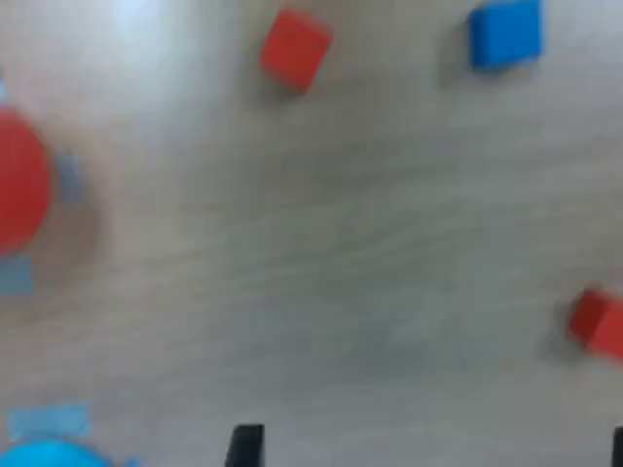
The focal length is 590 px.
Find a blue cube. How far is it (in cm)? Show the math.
Position in the image: (504, 28)
Opposite edges: (471, 36), (542, 32)
Size in the image = sqrt((542 - 471)**2 + (36 - 32)**2) = 71 px
Actual size ~ 3.1 cm
Distance = focal length * actual size / size in the image = 590 * 3.1 / 71 = 25.8 cm
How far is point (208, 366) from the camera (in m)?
0.326
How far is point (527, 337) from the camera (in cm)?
32.4
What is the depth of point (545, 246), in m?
0.314
